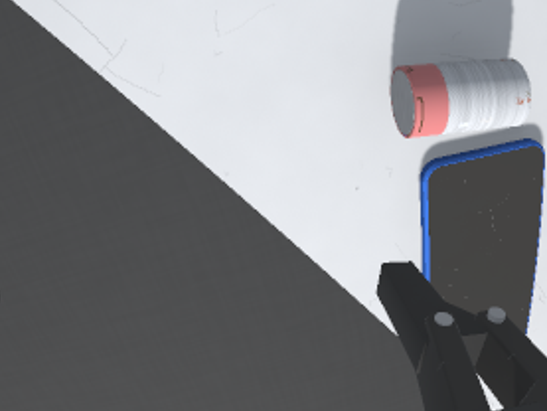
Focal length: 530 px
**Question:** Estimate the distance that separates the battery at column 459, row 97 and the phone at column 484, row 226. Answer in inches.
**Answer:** The distance from the battery at column 459, row 97 to the phone at column 484, row 226 is 3.6 in.

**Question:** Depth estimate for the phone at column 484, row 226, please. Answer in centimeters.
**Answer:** From where the picture was taken, the phone at column 484, row 226 is about 28.3 cm away.

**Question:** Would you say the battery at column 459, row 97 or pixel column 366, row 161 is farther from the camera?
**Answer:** From the camera's viewpoint, the farther of the battery at column 459, row 97 and pixel column 366, row 161 is pixel column 366, row 161.

